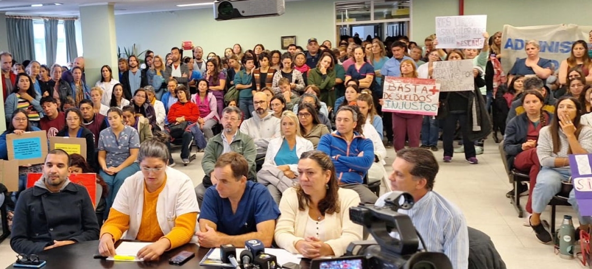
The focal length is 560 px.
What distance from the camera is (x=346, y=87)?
23.4 feet

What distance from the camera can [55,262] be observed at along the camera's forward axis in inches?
105

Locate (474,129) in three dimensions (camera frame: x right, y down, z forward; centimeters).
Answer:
(222, -6, 701)

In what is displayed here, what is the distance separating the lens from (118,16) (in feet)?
48.9

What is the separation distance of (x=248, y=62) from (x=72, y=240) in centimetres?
567

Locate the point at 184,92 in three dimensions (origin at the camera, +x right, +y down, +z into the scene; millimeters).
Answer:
(-1626, -616, 8195)

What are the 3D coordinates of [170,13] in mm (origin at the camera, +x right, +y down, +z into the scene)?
(-3184, -3059, 14273)

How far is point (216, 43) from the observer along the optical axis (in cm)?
1391

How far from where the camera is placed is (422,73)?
23.6 ft

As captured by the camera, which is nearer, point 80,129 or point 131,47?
point 80,129

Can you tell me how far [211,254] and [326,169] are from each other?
0.79 m

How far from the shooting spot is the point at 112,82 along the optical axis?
8.98 metres

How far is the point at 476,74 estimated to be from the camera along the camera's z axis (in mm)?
7148

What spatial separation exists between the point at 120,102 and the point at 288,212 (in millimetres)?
5445

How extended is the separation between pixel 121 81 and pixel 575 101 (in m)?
7.89

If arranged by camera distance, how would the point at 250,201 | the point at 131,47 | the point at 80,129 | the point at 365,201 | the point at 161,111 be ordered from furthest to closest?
1. the point at 131,47
2. the point at 161,111
3. the point at 80,129
4. the point at 365,201
5. the point at 250,201

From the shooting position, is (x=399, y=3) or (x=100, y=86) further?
(x=399, y=3)

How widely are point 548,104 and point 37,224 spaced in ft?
17.5

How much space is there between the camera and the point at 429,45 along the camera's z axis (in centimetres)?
1020

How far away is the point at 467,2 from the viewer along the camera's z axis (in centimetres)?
1179

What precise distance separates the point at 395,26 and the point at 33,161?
908 centimetres

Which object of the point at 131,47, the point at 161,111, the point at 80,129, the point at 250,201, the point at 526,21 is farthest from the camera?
the point at 131,47
